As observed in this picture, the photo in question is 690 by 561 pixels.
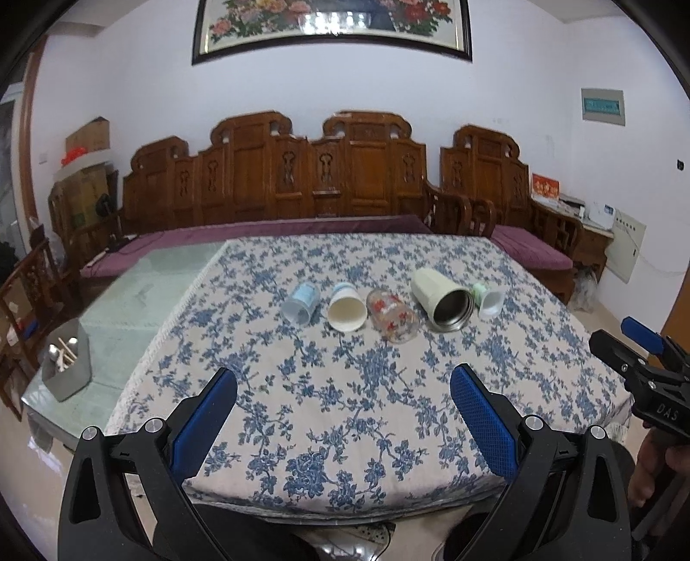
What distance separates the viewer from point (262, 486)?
233mm

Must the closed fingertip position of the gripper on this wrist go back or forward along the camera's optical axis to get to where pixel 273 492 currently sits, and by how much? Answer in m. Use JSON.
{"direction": "forward", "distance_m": 0.097}

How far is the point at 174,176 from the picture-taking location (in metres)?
1.35

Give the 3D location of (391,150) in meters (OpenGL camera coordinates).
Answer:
(0.275, 0.836, -1.379)

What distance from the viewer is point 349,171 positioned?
55.77 inches

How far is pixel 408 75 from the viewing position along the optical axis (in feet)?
3.84

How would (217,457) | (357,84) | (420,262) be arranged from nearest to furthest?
(217,457)
(420,262)
(357,84)

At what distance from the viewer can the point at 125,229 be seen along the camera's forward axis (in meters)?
1.42

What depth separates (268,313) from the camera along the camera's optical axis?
51.8cm

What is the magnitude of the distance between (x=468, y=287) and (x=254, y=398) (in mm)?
537

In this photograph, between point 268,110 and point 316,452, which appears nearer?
point 316,452

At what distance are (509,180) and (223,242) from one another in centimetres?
173.6

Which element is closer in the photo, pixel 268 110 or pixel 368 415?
pixel 368 415

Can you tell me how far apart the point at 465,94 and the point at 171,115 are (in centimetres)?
193.2

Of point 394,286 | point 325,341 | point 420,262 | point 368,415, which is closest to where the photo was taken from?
point 368,415

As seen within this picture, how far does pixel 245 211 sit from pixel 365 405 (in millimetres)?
1419

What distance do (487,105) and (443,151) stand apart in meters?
0.52

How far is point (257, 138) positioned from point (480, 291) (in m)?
1.46

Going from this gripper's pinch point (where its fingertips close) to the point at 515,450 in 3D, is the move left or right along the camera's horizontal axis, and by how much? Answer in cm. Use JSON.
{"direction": "right", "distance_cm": 5.3}

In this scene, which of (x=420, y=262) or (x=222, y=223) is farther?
(x=222, y=223)

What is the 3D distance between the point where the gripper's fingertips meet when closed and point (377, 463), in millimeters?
217

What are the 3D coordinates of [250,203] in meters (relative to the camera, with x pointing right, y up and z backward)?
(-0.554, 0.529, -1.435)

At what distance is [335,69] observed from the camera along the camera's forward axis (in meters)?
1.15

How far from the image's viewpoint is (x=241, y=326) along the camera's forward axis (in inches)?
18.89

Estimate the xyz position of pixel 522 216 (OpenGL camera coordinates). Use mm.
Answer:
(1220, 526, -1471)

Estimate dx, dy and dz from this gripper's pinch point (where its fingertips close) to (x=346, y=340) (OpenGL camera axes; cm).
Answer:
(0.4, -4.7, -32.6)

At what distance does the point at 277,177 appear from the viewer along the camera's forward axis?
140.8 centimetres
